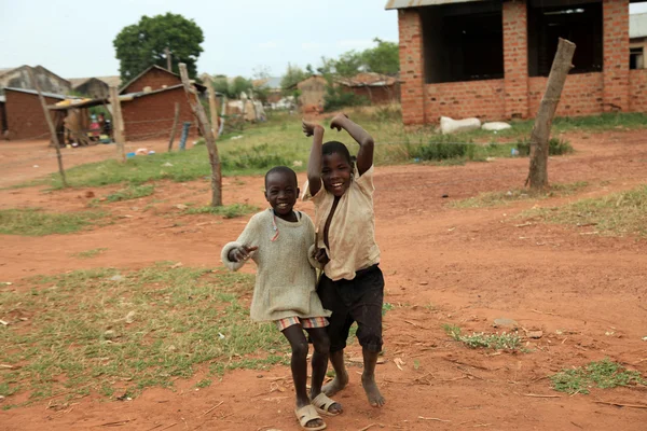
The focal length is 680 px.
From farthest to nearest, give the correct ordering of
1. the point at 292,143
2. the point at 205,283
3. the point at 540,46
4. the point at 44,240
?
the point at 540,46 > the point at 292,143 > the point at 44,240 > the point at 205,283

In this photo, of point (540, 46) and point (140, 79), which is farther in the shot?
point (140, 79)

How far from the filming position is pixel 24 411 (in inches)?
137

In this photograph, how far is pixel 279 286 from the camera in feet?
10.3

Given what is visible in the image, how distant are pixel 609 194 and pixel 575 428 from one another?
505 cm

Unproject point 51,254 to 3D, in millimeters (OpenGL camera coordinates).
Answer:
(-2816, -407, -7082)

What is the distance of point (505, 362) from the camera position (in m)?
3.75

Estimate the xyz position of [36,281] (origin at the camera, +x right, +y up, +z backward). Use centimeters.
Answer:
(-247, -57, -589)

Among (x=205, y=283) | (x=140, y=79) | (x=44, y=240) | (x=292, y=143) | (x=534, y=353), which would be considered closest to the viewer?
(x=534, y=353)

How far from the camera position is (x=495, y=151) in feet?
43.0

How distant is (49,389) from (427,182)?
747 centimetres

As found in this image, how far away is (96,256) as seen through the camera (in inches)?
270

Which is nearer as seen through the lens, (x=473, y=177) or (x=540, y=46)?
(x=473, y=177)

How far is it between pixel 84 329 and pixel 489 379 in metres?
2.69

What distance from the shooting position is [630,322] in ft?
13.8

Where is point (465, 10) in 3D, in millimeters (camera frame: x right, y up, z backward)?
(3958, 5733, -19109)

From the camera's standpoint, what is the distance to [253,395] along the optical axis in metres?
3.48

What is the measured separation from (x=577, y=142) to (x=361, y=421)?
39.8ft

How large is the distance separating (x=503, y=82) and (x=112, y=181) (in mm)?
10019

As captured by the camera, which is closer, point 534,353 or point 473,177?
point 534,353

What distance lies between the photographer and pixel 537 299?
15.6 feet

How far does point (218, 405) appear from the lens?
3381mm

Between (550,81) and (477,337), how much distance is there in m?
5.19
